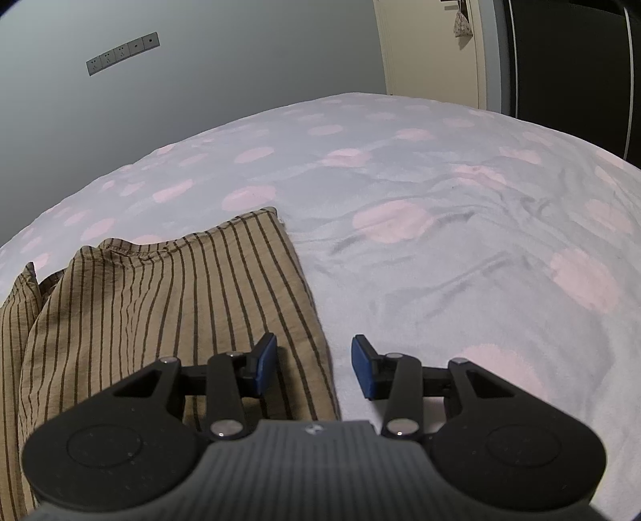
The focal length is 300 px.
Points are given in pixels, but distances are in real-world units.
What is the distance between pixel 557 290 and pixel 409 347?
0.127 m

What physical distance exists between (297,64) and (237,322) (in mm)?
1675

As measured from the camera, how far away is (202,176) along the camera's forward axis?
1.462 feet

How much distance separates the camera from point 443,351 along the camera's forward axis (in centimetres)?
15.5

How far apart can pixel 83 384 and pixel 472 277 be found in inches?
11.48

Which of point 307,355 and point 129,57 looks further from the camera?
point 129,57

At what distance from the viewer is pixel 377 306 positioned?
19.1 cm

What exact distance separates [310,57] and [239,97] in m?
0.471

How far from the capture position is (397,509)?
34mm

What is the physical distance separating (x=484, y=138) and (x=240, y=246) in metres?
0.444

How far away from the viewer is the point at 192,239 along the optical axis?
27.2 centimetres

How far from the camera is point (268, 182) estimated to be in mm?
376

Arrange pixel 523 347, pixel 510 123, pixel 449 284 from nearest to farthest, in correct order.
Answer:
pixel 523 347, pixel 449 284, pixel 510 123

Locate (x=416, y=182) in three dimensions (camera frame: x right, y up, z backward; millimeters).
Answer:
(109, 99, -321)

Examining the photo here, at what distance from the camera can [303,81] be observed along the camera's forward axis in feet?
4.762

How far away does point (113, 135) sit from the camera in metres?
1.172

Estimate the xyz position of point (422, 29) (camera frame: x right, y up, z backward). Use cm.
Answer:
(55.4, 130.4, -117.9)

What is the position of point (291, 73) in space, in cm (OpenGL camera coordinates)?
(-16.3, 107.4, -140.0)

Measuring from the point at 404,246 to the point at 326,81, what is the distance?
165.9 centimetres

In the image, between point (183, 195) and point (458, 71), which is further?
point (458, 71)

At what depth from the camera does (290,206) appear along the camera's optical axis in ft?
1.032

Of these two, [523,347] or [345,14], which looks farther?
[345,14]

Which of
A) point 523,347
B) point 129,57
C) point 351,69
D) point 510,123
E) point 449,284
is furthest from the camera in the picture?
point 351,69
